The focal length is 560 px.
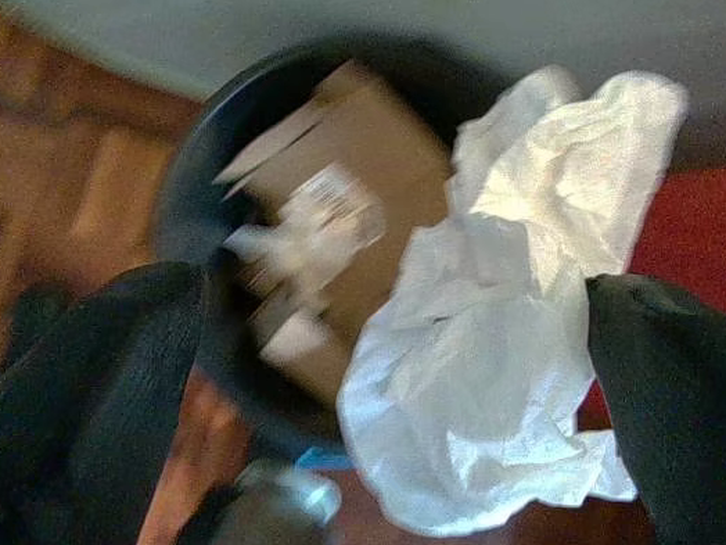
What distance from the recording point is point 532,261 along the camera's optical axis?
10.2 cm

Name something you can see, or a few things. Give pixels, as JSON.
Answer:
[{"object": "crumpled white paper", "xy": [506, 315]}]

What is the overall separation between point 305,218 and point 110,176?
293 millimetres

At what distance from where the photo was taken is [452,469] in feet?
0.380

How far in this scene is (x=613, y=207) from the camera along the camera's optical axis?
11.3 centimetres

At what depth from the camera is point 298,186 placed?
0.492 m

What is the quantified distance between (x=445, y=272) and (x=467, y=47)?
11.78 inches

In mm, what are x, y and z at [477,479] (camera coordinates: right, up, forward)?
(23, -42, 114)

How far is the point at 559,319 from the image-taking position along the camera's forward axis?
10.0cm

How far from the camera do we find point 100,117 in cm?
65.0

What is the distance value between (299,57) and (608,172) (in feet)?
1.015

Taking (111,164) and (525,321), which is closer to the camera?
(525,321)

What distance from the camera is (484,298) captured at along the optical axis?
0.361 feet

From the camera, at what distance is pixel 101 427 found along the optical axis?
6.4 centimetres

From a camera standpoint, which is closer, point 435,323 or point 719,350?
point 719,350

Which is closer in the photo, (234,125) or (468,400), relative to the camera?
(468,400)

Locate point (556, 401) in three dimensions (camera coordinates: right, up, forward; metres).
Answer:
(0.036, -0.024, 0.103)

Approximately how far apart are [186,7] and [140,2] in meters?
0.043
